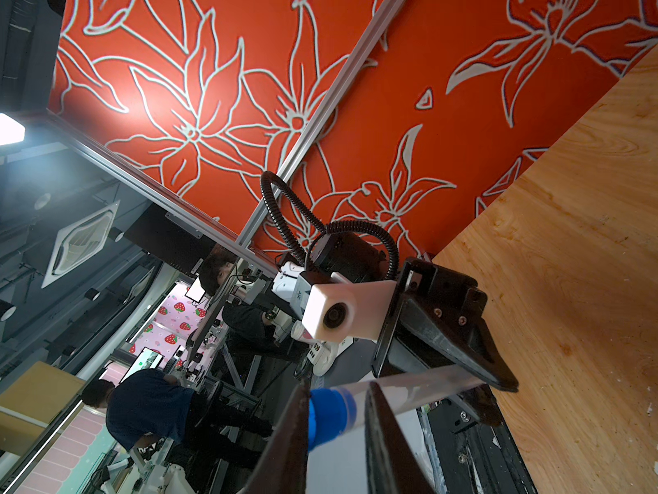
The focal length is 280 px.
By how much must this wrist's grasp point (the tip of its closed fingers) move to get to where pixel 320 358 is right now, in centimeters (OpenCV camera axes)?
(-3.0, 27.6, 77.7)

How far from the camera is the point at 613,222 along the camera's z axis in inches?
14.46

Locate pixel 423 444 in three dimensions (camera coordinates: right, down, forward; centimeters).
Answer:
(15.4, 29.8, 44.7)

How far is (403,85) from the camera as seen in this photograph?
57.0 cm

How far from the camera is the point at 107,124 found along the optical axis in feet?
2.123

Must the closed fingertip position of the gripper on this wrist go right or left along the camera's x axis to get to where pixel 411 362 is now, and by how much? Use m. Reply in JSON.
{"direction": "right", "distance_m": 0.054}

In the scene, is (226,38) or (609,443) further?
(226,38)

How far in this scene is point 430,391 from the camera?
0.486ft

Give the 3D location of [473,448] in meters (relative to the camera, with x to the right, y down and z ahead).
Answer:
(0.202, 0.261, 0.382)

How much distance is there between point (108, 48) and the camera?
57.1 centimetres

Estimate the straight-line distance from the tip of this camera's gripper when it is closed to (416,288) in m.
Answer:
0.133

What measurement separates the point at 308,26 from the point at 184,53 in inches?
10.16

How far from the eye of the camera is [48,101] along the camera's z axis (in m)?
0.637

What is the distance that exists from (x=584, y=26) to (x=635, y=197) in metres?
0.365

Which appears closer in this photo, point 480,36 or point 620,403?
point 620,403

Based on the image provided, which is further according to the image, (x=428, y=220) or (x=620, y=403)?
(x=428, y=220)

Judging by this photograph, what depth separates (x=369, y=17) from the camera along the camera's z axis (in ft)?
1.671

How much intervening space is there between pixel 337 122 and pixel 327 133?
3.3 cm

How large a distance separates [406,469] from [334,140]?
634 millimetres

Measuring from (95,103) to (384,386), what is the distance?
819mm

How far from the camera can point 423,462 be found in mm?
433

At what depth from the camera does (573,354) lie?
1.099ft

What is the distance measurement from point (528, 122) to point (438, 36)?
26.5 cm

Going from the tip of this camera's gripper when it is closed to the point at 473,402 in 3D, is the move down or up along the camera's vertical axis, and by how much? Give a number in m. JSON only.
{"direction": "down", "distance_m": 0.044}

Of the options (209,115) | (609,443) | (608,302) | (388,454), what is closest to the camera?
(388,454)

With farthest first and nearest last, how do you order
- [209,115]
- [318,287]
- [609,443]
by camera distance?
1. [209,115]
2. [609,443]
3. [318,287]

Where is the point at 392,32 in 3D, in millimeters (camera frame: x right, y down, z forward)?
(126, -392, 529)
